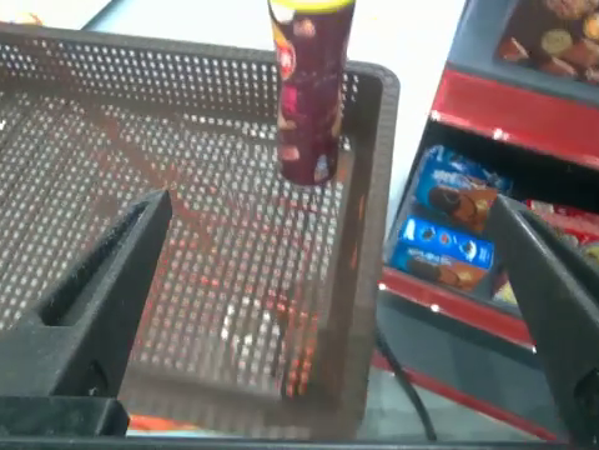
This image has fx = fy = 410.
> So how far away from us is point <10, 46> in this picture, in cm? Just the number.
44.5
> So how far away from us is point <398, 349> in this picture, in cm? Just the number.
98.7
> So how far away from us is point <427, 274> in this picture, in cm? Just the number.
63.4
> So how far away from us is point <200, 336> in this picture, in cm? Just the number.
34.6
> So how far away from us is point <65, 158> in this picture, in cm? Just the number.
44.0
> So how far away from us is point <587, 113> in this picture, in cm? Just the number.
31.2
